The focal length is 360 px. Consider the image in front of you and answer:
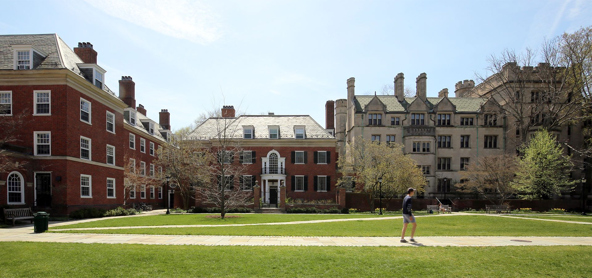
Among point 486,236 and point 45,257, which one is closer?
point 45,257

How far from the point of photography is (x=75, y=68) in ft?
80.4

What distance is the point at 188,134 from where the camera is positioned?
37.5 meters

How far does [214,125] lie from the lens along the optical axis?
1608 inches

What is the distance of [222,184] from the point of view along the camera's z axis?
24094mm

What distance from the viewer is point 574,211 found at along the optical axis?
3556 cm

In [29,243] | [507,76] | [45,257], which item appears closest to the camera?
[45,257]

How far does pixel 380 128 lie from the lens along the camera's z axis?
44.9m

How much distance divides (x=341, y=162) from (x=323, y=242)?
2591cm

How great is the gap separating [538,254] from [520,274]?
2.54 metres

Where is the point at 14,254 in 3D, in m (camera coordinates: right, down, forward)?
(-7.29, 2.99, 9.21)

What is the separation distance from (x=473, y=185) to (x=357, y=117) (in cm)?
1531

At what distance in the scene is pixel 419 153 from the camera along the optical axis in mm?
44250

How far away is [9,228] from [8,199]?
437 cm

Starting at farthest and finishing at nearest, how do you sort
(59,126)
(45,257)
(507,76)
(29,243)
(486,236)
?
(507,76)
(59,126)
(486,236)
(29,243)
(45,257)

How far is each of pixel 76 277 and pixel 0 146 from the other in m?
17.3

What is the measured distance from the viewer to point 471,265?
27.8 ft

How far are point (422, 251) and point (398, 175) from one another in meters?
24.2

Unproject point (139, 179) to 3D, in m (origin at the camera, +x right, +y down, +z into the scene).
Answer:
(-15.71, 4.10, 35.69)

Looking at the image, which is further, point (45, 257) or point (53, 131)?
point (53, 131)

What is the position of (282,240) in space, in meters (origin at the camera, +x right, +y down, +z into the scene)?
(-0.46, 3.52, 12.38)

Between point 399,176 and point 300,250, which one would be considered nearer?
point 300,250

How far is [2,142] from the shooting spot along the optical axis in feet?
61.2
